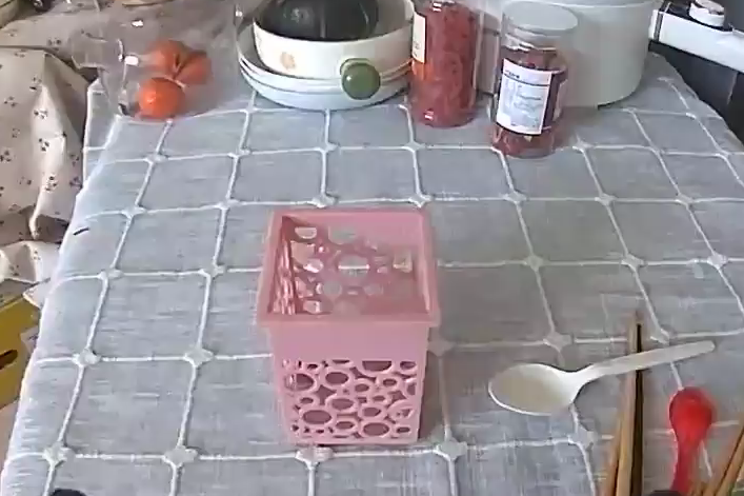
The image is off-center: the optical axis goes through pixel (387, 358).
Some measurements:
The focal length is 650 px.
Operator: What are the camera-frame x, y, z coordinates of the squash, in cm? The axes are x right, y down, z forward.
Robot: -3.5, -26.5, 51.0
